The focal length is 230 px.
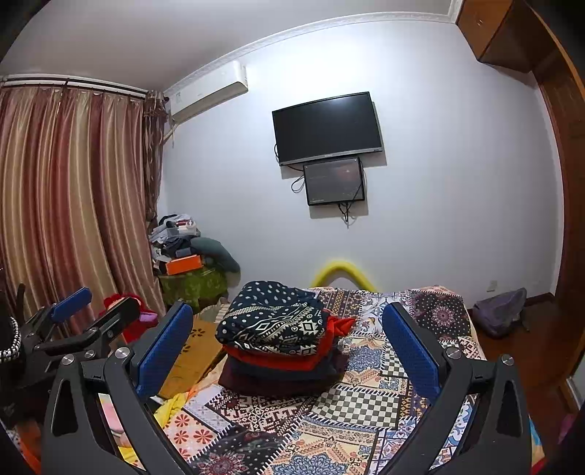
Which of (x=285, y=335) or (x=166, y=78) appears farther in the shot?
(x=166, y=78)

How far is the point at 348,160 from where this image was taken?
139.5 centimetres

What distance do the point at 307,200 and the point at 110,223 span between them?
1582 mm

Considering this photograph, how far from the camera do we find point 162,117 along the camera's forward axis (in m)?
1.92

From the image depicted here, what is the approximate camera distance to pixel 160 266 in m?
1.67

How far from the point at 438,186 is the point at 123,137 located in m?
2.64

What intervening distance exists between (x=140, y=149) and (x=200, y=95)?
2.613 feet

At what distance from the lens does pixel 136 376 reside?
0.217 feet

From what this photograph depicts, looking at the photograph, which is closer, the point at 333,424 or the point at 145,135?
the point at 333,424

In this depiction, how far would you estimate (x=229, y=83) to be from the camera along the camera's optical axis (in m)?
1.51

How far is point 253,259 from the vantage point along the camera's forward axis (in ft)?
6.19

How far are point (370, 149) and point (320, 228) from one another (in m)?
0.67

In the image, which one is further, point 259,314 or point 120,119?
point 120,119

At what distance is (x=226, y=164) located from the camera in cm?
181.8

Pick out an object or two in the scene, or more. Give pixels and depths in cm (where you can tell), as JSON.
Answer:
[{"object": "grey bag", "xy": [501, 311]}, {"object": "brown cloth", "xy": [190, 358], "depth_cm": 75.6}]

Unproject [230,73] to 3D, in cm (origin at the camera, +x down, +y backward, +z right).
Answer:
(-144.8, -148.2, -47.6)

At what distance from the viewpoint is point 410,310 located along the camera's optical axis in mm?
714

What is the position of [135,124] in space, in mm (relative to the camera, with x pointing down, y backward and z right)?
(-1178, -1640, -1498)
